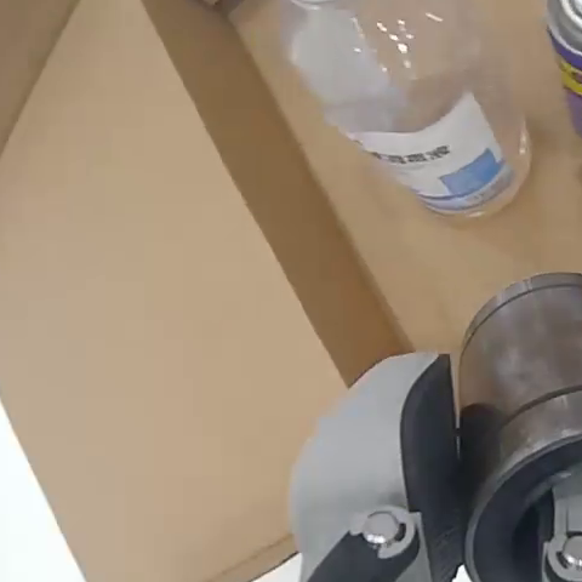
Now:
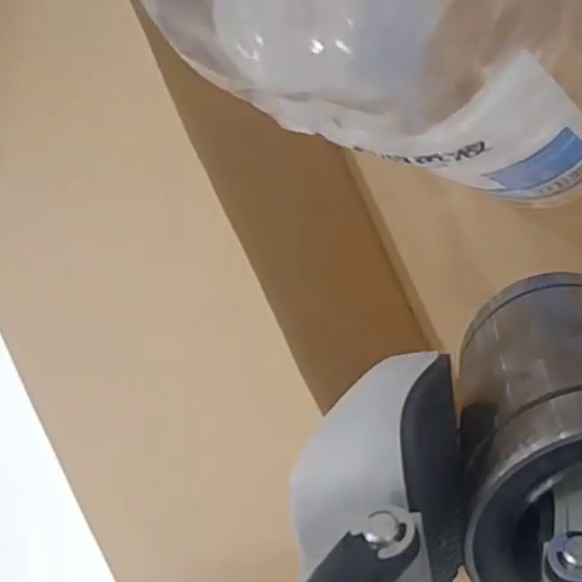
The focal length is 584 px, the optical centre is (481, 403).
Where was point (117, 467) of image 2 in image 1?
[112, 469]
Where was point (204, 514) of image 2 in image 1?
[208, 482]
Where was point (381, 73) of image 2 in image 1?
[409, 97]
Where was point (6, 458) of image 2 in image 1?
out of view
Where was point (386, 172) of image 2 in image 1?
[355, 208]
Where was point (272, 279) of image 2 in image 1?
[288, 265]
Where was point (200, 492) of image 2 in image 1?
[206, 462]
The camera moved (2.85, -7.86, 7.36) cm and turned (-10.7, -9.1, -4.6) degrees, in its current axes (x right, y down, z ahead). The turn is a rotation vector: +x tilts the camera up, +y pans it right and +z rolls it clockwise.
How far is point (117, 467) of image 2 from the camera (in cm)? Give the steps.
Match in image 1: (112, 469)
Lens distortion: too large to triangulate
Depth ≈ 30.8 cm
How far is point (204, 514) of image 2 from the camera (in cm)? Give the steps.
Match in image 1: (208, 482)
Lens distortion: small
Corrected for the turn = (208, 482) rotated by (10.7, 9.1, 4.6) degrees = (314, 354)
Shift in y = 354 − 514 = -160 px
Pixels from centre = 354 − 403 = -49 px
Depth = (focal length × move down − pixels from centre × move ahead) ÷ shift = (584 × (-7.86) − (-49) × 7.36) ÷ (-160) = (-4590.24 − (-360.64)) ÷ (-160) = -4229.6 ÷ (-160) = 26.4 cm
